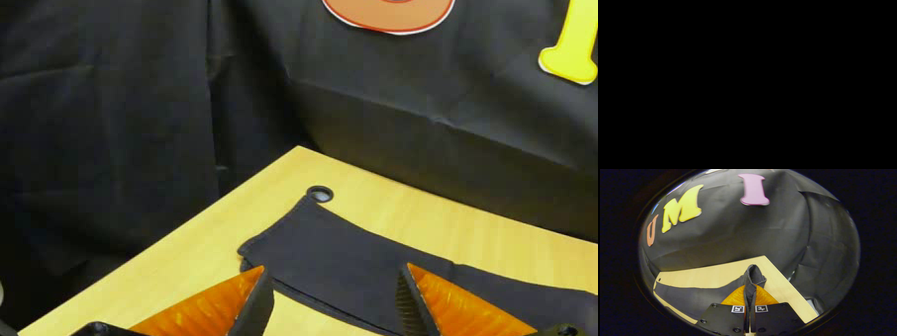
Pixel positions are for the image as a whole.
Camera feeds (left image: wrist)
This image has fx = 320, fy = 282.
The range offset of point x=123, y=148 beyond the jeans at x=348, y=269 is 28.7 cm.
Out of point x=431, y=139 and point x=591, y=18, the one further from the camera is point x=431, y=139.
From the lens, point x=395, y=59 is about 51.2 cm away.
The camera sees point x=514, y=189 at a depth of 52.1 cm.
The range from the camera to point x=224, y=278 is 42.1 cm.
